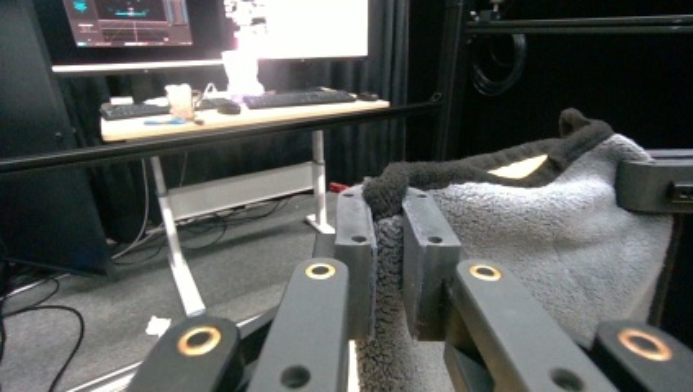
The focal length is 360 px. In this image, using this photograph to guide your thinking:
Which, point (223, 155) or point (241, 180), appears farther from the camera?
point (223, 155)

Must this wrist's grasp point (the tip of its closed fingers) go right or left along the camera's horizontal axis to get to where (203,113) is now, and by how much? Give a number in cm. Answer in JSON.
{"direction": "left", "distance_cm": 50.7}

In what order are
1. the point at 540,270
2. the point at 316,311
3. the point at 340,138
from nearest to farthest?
1. the point at 316,311
2. the point at 540,270
3. the point at 340,138

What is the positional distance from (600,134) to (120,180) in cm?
192.7

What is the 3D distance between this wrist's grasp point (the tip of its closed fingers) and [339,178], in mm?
2304

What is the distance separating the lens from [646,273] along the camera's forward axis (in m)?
0.16

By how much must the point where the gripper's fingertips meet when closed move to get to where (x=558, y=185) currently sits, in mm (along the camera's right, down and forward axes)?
(82, -7, 42)

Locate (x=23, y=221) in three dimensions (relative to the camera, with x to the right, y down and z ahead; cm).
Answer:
(-125.1, 9.6, 136.2)

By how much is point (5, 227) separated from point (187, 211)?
673 mm

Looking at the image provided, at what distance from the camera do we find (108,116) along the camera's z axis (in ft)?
3.67

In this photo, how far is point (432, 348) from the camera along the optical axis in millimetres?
110

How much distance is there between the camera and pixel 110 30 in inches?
47.28

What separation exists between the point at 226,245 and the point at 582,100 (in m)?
1.62

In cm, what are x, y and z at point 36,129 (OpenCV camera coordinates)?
(-101.9, -22.0, 115.6)

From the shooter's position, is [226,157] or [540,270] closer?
[540,270]

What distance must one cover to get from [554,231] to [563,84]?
4.014ft

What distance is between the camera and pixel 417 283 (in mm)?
82

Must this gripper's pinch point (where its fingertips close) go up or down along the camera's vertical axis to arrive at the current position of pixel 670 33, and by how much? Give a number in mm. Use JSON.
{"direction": "up", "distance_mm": 402}

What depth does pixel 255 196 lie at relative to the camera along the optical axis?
5.698ft

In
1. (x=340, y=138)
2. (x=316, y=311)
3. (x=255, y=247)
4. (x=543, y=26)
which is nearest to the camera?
(x=316, y=311)

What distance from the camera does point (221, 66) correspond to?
144.5 centimetres

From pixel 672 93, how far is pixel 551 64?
0.34 m

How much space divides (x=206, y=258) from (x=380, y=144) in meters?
1.39

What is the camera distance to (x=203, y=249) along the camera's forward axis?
1766 mm

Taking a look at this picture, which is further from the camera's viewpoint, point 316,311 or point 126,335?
point 126,335

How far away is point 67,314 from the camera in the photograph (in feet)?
4.47

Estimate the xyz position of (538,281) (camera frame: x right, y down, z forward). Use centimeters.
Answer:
(8.4, 3.8, 15.6)
